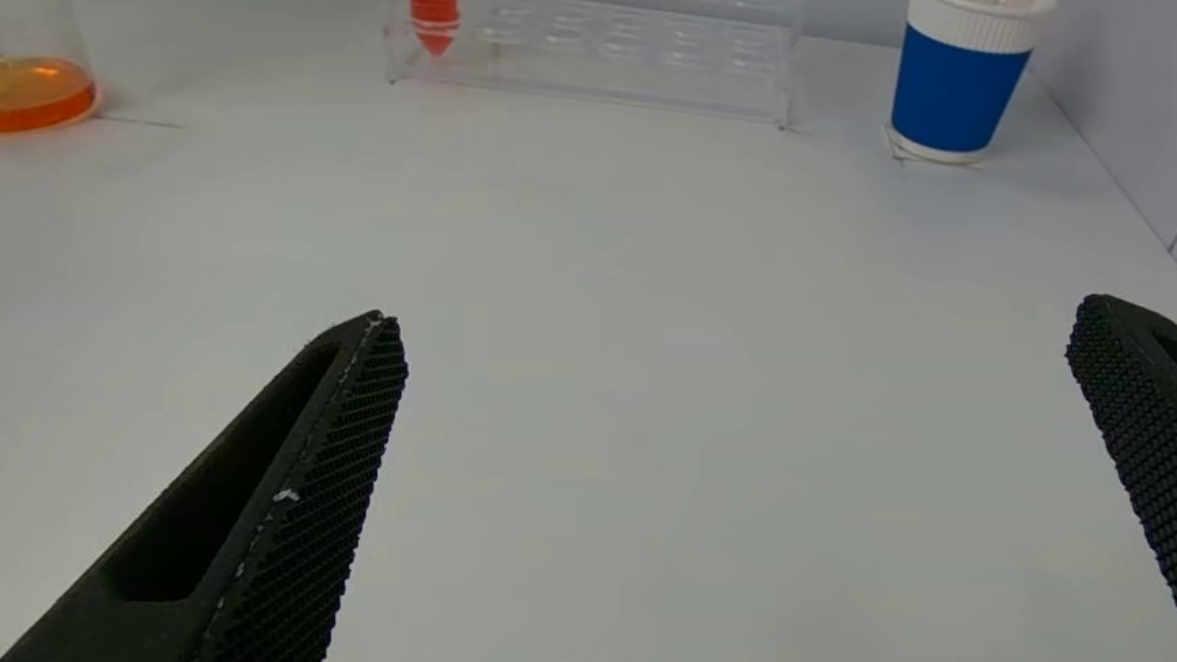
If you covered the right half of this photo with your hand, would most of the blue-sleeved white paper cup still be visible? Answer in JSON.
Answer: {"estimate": "no"}
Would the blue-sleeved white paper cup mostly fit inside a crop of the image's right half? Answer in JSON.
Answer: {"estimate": "yes"}
